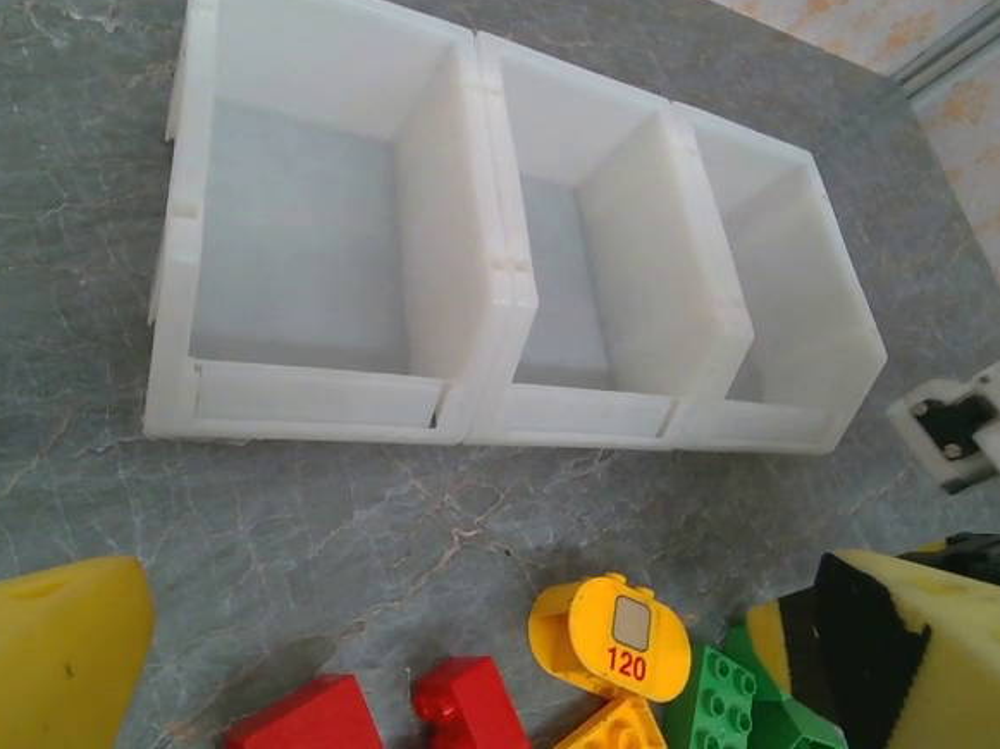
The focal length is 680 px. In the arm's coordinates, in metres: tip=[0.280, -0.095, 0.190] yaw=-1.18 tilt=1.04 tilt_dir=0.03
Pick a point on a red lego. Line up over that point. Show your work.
Red lego: at (460, 698)
Where the gripper would land: (219, 651)
Error right in the image ≈ 0.078 m
Error up in the image ≈ -0.015 m
Image right, in the arm's axes = (cos(yaw), sin(yaw)) = (cos(-1.18), sin(-1.18)) = (0.381, -0.925)
Image up, in the arm's axes = (-sin(yaw), cos(yaw)) = (0.925, 0.381)
Move = error right × image right + error up × image up = 0.078 × (0.381, -0.925) + (-0.015) × (0.925, 0.381) = (0.016, -0.078) m
Goal = tip + move = (0.280, -0.095) + (0.016, -0.078) = (0.296, -0.173) m
Distance to move = √(0.016² + (-0.078)²) = 0.080 m
Lined up already (within 0.02 m)? 0.080 ≥ 0.02, so no
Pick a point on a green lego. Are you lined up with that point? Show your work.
Green lego: at (708, 715)
Where the gripper would land: (219, 651)
Error right in the image ≈ 0.205 m
Error up in the image ≈ -0.022 m
Image right, in the arm's axes = (cos(yaw), sin(yaw)) = (cos(-1.18), sin(-1.18)) = (0.381, -0.925)
Image up, in the arm's axes = (-sin(yaw), cos(yaw)) = (0.925, 0.381)
Move = error right × image right + error up × image up = 0.205 × (0.381, -0.925) + (-0.022) × (0.925, 0.381) = (0.058, -0.198) m
Goal = tip + move = (0.280, -0.095) + (0.058, -0.198) = (0.338, -0.293) m
Distance to move = √(0.058² + (-0.198)²) = 0.206 m
Lined up (within 0.02 m)? 0.206 ≥ 0.02, so no
